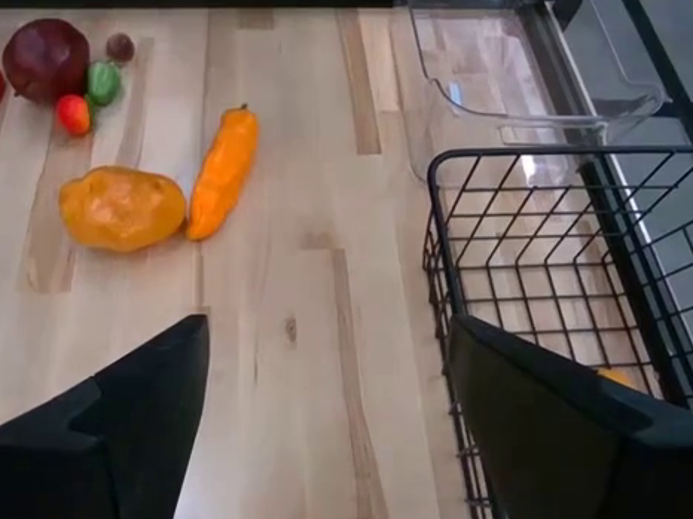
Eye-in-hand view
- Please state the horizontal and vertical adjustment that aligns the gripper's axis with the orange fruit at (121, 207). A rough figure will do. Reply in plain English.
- Go 14cm left and 3cm down.
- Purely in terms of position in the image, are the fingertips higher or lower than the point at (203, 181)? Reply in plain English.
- In the image, the fingertips appear lower than the point at (203, 181).
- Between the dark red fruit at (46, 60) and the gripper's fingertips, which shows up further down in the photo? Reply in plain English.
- The gripper's fingertips are further down in the photo.
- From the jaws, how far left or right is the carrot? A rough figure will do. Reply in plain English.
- I'd say 7cm left.
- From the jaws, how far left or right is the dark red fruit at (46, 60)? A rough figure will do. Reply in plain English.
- I'd say 23cm left.
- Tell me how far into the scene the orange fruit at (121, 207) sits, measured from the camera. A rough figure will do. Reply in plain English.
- 35cm from the camera.
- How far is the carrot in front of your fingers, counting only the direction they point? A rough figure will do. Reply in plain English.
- The carrot is 30cm ahead.
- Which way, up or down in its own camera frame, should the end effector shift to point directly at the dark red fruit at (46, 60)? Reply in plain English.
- Needs to go up.
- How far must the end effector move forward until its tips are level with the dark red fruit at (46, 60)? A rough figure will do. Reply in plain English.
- The dark red fruit at (46, 60) is 35cm ahead.
